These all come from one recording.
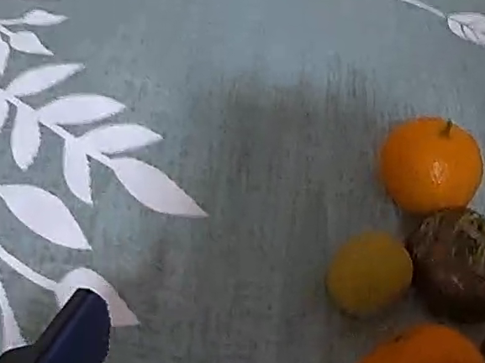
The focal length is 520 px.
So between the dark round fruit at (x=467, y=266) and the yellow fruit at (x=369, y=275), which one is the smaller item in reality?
the yellow fruit
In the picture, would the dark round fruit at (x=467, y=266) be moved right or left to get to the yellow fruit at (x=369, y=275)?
left
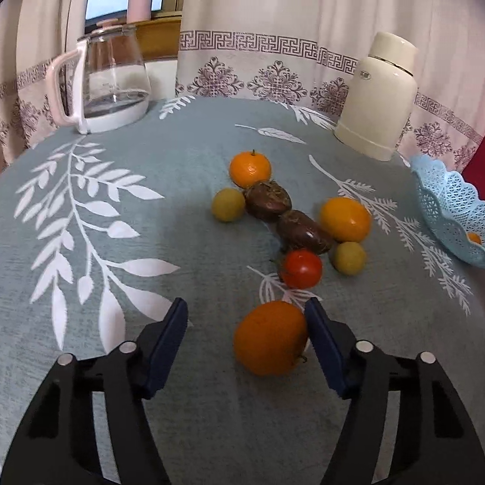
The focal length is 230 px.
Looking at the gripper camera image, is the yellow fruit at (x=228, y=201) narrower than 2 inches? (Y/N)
Y
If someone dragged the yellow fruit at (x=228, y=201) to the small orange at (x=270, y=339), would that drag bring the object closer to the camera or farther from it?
closer
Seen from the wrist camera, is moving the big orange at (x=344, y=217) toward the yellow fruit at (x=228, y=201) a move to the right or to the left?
left
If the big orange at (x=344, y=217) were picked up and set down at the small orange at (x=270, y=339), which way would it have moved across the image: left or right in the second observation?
left
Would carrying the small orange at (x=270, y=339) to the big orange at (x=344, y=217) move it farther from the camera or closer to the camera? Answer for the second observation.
farther
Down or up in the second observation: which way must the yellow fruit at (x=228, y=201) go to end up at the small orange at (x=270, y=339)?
down
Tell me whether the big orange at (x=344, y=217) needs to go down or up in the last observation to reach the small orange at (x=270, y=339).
down
